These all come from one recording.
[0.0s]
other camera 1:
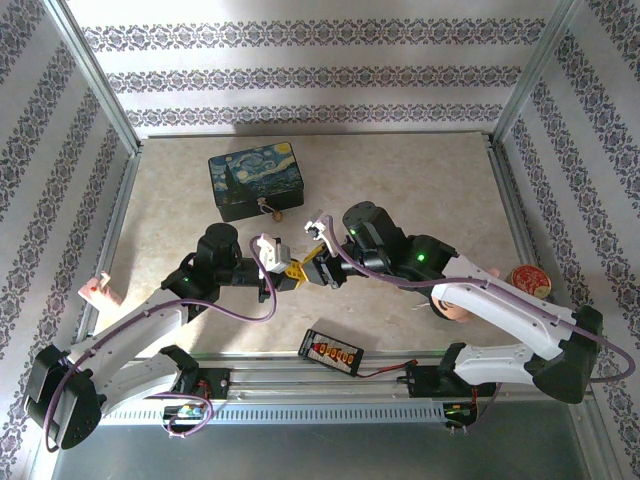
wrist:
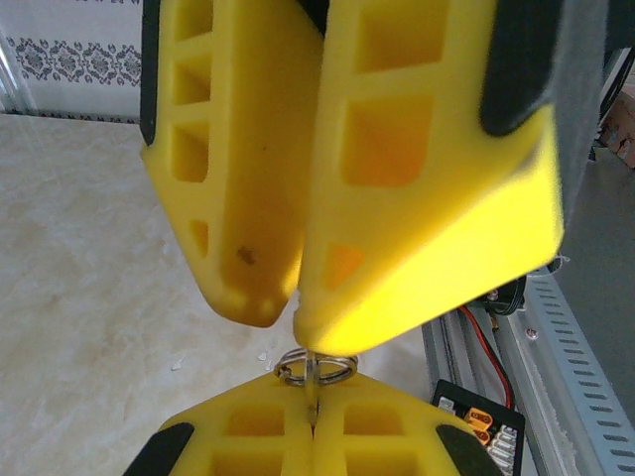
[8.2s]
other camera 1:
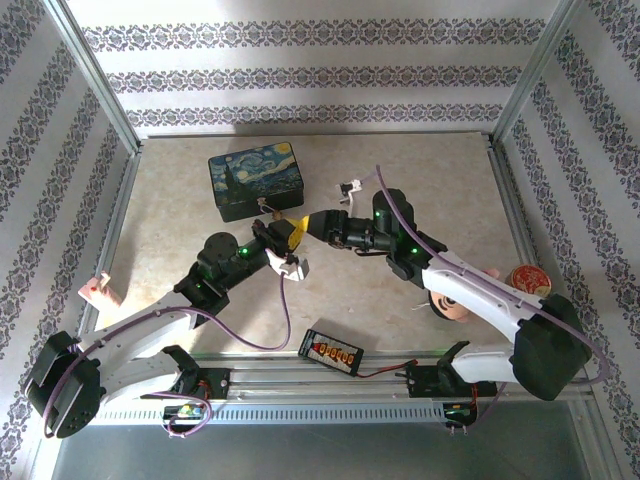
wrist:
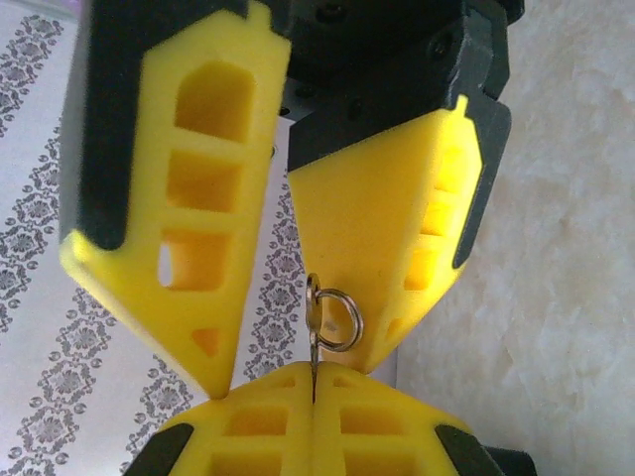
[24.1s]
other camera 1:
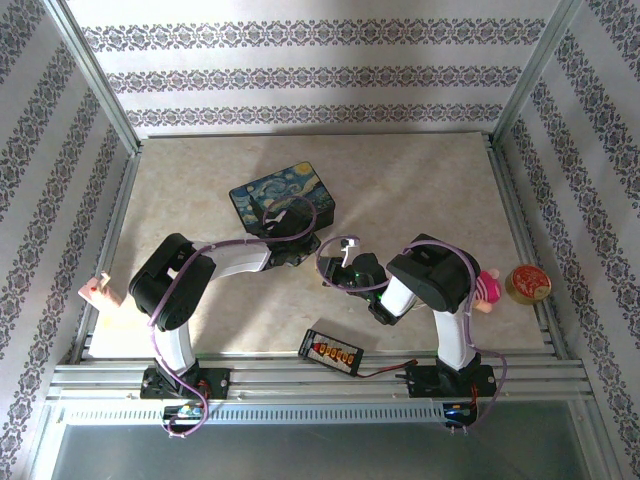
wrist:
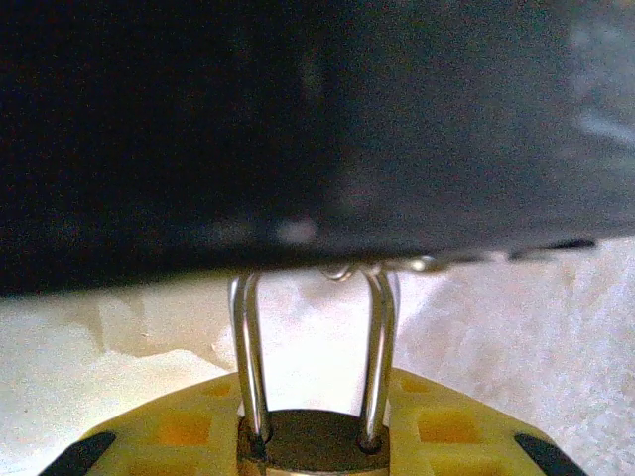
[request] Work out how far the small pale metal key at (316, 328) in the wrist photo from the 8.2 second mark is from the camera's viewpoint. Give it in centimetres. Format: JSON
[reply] {"answer_cm": 9.4}
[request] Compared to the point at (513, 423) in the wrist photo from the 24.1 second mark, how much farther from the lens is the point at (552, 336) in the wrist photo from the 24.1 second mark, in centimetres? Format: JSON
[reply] {"answer_cm": 15.7}
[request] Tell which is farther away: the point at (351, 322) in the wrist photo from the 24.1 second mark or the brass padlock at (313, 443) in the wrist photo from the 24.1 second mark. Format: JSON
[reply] {"answer": "point at (351, 322) in the wrist photo from the 24.1 second mark"}
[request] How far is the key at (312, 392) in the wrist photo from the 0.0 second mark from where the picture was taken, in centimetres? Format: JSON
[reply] {"answer_cm": 7.4}
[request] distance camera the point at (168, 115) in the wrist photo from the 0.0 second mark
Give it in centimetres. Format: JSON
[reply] {"answer_cm": 6.7}
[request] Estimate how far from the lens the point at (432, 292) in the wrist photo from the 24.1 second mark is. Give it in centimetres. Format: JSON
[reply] {"answer_cm": 15.3}
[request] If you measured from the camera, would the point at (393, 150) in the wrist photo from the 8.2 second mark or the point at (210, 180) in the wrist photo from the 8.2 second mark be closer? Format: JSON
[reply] {"answer": "point at (210, 180) in the wrist photo from the 8.2 second mark"}
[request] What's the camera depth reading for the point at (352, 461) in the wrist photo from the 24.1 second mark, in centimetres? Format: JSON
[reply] {"answer_cm": 7.2}
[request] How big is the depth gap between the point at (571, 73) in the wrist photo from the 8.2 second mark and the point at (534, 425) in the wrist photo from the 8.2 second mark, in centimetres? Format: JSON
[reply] {"answer_cm": 5.3}
